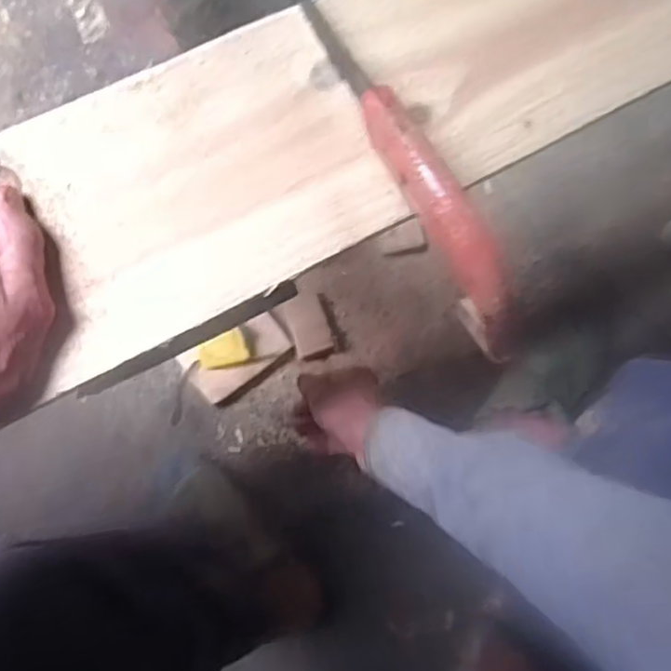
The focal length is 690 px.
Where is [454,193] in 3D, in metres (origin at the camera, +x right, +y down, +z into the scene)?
(0.056, -0.067, 0.326)

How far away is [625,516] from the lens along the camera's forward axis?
16.15 inches

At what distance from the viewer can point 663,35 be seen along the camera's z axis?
1.364ft

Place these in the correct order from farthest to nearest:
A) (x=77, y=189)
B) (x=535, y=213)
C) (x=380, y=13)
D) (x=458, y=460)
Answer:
(x=535, y=213)
(x=458, y=460)
(x=380, y=13)
(x=77, y=189)

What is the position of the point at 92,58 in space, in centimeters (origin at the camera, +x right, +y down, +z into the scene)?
(-13.9, -15.9, 39.0)

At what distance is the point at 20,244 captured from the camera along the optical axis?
330mm

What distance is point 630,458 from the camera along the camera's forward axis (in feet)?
1.781

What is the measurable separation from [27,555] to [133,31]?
11.92 inches

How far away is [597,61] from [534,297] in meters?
0.522

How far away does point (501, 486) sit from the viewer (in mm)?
466

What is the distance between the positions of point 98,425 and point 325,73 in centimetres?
57.3

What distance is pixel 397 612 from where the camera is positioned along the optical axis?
0.809 meters

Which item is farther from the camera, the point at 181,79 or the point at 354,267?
the point at 354,267

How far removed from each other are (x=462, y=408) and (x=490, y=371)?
5.5 centimetres

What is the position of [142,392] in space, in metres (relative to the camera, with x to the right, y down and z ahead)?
(-0.235, 0.069, 0.834)

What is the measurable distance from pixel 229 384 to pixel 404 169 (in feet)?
1.715

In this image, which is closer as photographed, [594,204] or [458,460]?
[458,460]

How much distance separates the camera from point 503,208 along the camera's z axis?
904 mm

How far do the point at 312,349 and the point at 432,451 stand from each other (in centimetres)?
35.2

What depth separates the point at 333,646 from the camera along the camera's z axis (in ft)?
2.665

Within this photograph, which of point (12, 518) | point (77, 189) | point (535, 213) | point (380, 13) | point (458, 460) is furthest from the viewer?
point (535, 213)

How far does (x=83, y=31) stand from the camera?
1.281ft

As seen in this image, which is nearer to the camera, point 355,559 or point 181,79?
point 181,79
